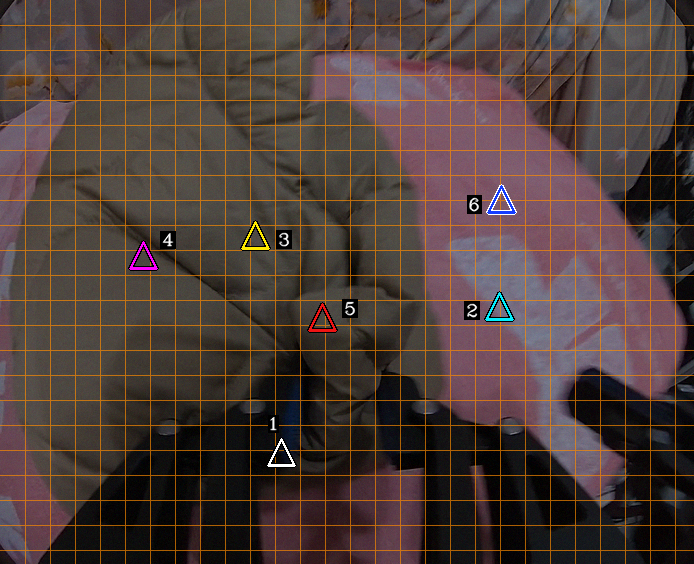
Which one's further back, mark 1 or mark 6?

Mark 6

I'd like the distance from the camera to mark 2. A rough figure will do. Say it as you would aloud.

Twenty-two centimetres

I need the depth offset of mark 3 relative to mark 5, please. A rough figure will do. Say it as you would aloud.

Four centimetres

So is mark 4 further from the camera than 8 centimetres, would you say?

Yes

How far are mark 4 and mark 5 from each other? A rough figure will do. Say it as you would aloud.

Nine centimetres

